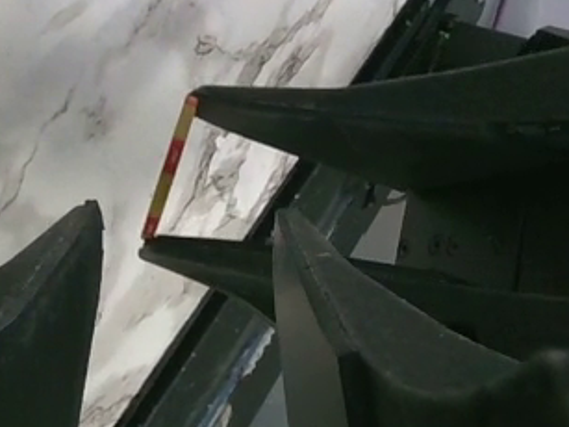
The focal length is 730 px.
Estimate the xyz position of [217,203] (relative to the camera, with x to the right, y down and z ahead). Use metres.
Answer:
(-0.031, -0.005, 0.337)

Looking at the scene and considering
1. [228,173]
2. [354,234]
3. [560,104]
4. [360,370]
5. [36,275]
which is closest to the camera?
[360,370]

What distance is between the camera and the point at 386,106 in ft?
0.592

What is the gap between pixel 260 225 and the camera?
38.8cm

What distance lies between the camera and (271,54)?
328 millimetres

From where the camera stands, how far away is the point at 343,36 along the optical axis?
39.3 centimetres

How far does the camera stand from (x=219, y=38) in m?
0.286

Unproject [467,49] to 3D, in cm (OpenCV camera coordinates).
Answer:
(12.3, -11.1, 49.4)

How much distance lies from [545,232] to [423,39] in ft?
1.080

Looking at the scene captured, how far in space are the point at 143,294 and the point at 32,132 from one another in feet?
0.368

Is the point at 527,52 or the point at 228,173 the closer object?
the point at 228,173

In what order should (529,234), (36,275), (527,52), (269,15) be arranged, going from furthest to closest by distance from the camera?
(527,52) → (269,15) → (529,234) → (36,275)

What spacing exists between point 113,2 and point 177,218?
111 mm

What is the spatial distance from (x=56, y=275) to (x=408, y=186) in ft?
0.460

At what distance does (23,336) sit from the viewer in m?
0.086

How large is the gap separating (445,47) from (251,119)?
0.342m

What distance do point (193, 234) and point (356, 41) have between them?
0.158 metres

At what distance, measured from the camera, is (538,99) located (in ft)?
0.545

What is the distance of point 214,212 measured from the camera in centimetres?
33.8

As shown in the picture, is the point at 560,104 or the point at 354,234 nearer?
the point at 560,104

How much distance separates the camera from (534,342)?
15.2cm

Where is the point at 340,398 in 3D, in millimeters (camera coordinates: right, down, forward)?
(5, 16, 67)

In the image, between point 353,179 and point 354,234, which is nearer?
point 353,179
